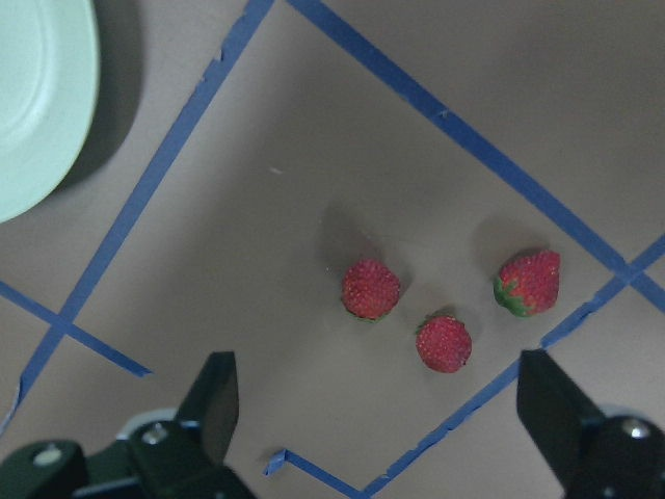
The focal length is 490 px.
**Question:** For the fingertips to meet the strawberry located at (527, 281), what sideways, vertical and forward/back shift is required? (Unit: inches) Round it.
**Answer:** right by 3; up by 0; forward by 4

